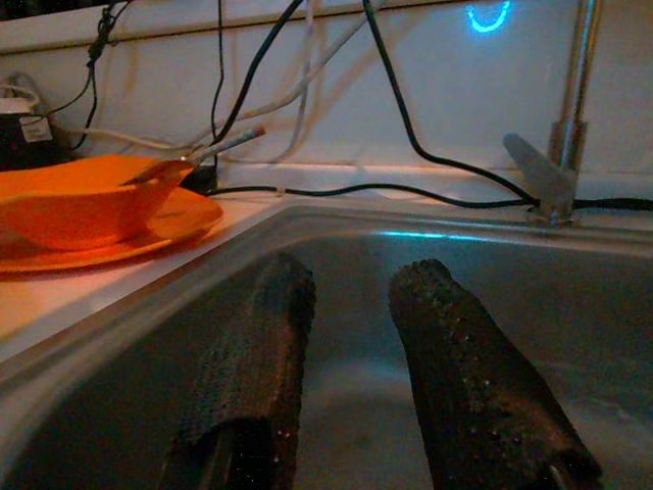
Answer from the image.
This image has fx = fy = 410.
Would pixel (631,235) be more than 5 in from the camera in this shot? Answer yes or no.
Yes
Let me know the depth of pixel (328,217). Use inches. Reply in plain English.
From where the picture was taken, pixel (328,217) is about 15.9 in away.
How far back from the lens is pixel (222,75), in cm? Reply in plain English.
The depth of pixel (222,75) is 47.6 cm.
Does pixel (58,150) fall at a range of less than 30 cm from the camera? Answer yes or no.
No
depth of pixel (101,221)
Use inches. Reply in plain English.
In this image, the depth of pixel (101,221) is roughly 12.5 in.
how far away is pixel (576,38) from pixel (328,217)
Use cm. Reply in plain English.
Pixel (328,217) and pixel (576,38) are 25.6 cm apart.
